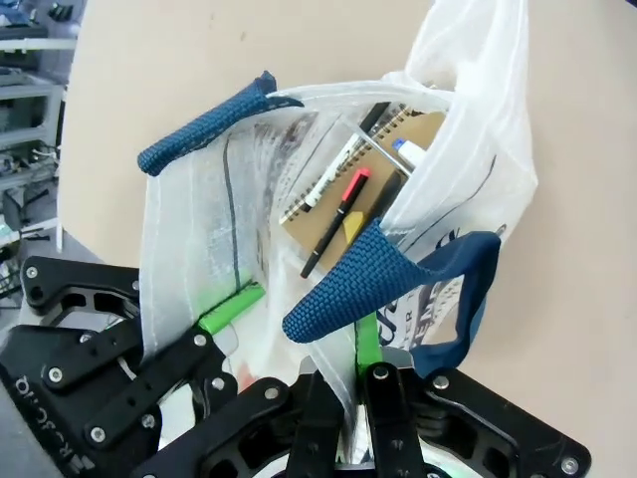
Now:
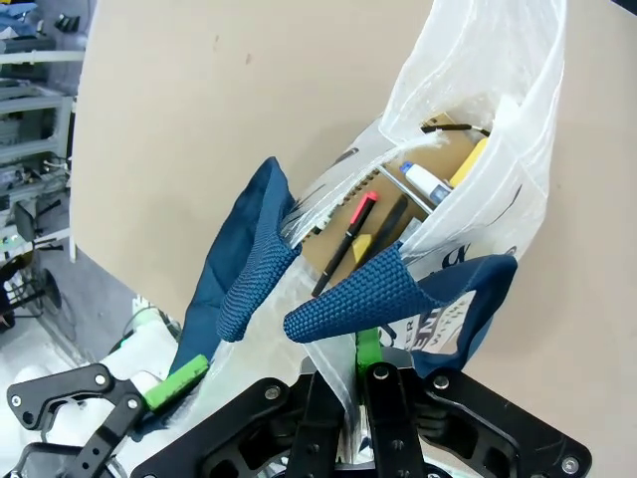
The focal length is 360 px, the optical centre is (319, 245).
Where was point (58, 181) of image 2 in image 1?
[46, 170]
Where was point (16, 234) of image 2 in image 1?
[3, 224]
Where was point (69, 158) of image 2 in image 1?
[58, 147]
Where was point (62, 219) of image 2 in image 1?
[49, 209]
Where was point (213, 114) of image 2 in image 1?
[205, 92]
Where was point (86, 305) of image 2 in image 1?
hidden
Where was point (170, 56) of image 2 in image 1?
[164, 35]
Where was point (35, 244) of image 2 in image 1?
[22, 233]
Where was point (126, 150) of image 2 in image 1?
[116, 130]
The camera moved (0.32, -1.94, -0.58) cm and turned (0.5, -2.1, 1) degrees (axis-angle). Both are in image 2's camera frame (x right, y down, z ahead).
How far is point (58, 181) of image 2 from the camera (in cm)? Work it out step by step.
In image 1: (46, 170)
Lens distortion: too large to triangulate
Depth by eye ≈ 163.5 cm
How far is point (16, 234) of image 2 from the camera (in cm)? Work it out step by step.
In image 1: (3, 224)
Lens distortion: too large to triangulate
Depth by eye ≈ 185.3 cm
